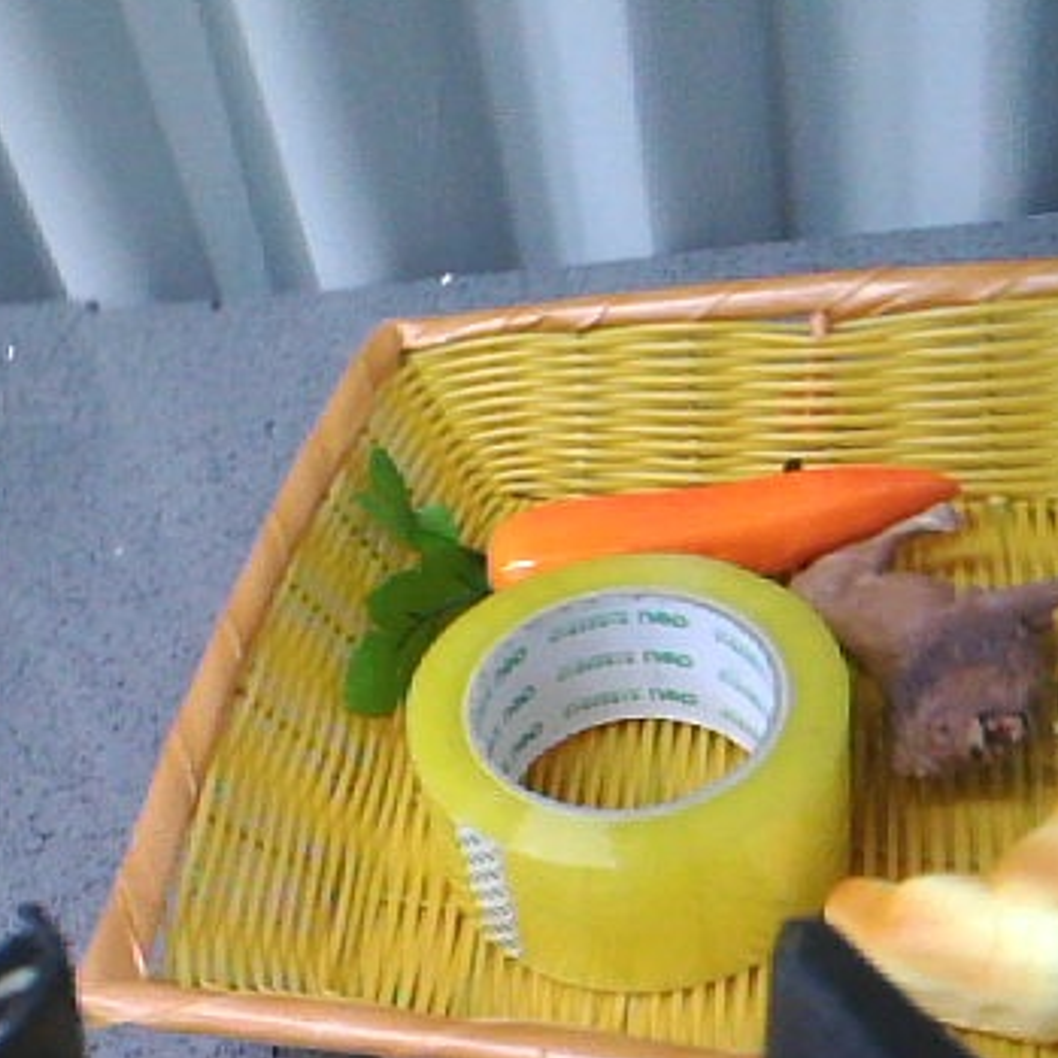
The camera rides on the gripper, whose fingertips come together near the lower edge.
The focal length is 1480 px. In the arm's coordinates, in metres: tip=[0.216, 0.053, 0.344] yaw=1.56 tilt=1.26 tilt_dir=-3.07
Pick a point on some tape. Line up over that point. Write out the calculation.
Tape: pixel (656, 898)
Where the gripper would land: below the image
Offset right in the image ≈ 0.013 m
Offset up in the image ≈ 0.152 m
Image right, in the arm's axes = (cos(yaw), sin(yaw)) = (cos(1.56), sin(1.56)) = (0.011, 1.000)
Image up, in the arm's axes = (-sin(yaw), cos(yaw)) = (-1.000, 0.011)
Move = offset right × image right + offset up × image up = 0.013 × (0.011, 1.000) + 0.152 × (-1.000, 0.011) = (-0.152, 0.015) m
Target = tip + move = (0.216, 0.053) + (-0.152, 0.015) = (0.064, 0.068) m
Distance to move = √((-0.152)² + 0.015²) = 0.153 m
Lined up before the move (within 0.02 m)? 0.153 ≥ 0.02, so no
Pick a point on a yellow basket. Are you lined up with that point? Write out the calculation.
Yellow basket: pixel (286, 907)
Where the gripper would land: below the image
Offset right in the image ≈ -0.080 m
Offset up in the image ≈ 0.180 m
Image right, in the arm's axes = (cos(yaw), sin(yaw)) = (cos(1.56), sin(1.56)) = (0.011, 1.000)
Image up, in the arm's axes = (-sin(yaw), cos(yaw)) = (-1.000, 0.011)
Move = offset right × image right + offset up × image up = -0.080 × (0.011, 1.000) + 0.180 × (-1.000, 0.011) = (-0.181, -0.078) m
Target = tip + move = (0.216, 0.053) + (-0.181, -0.078) = (0.035, -0.025) m
Distance to move = √((-0.181)² + (-0.078)²) = 0.197 m
Lined up (within 0.02 m)? 0.197 ≥ 0.02, so no
